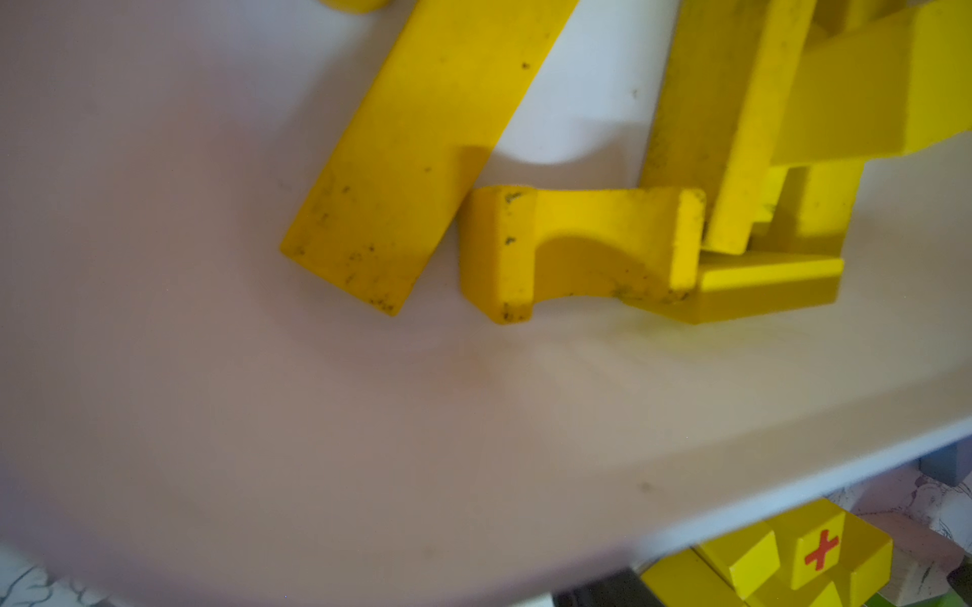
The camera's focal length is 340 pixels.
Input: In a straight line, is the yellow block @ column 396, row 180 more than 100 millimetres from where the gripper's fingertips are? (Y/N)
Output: N.
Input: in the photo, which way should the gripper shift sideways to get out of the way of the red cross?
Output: Left.
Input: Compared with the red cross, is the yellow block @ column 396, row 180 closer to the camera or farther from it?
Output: Closer.
